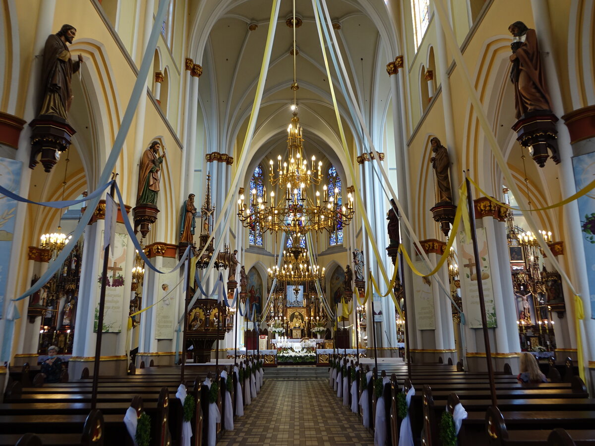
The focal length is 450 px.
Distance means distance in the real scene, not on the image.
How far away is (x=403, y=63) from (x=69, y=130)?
1043cm

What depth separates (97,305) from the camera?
7574 mm

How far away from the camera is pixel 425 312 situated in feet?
37.0

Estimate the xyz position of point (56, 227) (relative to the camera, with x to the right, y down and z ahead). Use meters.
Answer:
(-7.59, 0.15, 14.16)

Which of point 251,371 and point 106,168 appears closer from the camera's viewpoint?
point 106,168

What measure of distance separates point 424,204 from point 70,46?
8810mm

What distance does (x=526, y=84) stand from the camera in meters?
5.45

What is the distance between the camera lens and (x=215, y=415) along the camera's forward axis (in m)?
5.70

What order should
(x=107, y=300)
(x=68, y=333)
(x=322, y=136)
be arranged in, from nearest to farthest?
(x=107, y=300) < (x=68, y=333) < (x=322, y=136)

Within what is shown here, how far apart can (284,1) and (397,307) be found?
1316 cm

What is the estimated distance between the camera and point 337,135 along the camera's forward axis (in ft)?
76.9

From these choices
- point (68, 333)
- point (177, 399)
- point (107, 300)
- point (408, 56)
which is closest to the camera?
point (177, 399)

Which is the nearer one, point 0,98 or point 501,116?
point 0,98

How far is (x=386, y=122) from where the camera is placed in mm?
19781

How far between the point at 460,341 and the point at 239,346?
10813 millimetres

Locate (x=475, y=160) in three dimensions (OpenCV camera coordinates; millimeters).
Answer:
(3318, -1158, 8375)

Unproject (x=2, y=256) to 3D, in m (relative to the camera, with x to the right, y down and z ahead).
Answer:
(-3.26, 0.38, 4.97)

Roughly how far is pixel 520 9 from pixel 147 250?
31.4 feet

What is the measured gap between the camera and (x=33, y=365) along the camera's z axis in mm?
11836

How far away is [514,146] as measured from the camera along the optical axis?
11.5 meters

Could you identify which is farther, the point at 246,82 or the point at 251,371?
the point at 246,82

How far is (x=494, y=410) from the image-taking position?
9.91 feet

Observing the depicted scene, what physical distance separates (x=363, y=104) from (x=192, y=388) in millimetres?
15510
